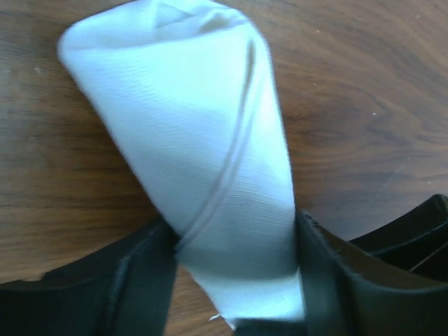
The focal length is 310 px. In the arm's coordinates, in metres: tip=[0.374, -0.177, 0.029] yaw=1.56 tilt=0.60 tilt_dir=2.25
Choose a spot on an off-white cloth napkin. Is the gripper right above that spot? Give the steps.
Off-white cloth napkin: pixel (170, 65)
Going straight down, the gripper lands at: (238, 215)
Error right in the picture ≈ -0.027 m
Error up in the picture ≈ 0.073 m
Picture right, in the arm's axes = (cos(yaw), sin(yaw)) = (cos(1.56), sin(1.56)) = (0.011, 1.000)
Picture up, in the arm's axes = (-sin(yaw), cos(yaw)) = (-1.000, 0.011)
Move = error right * picture right + error up * picture up = -0.027 * (0.011, 1.000) + 0.073 * (-1.000, 0.011) = (-0.073, -0.026) m
Target = tip + move = (0.374, -0.177) + (-0.073, -0.026) = (0.301, -0.203) m
Distance to move = sqrt((-0.073)^2 + (-0.026)^2) = 0.077 m
Lined up (within 0.02 m)? 0.077 >= 0.02, so no
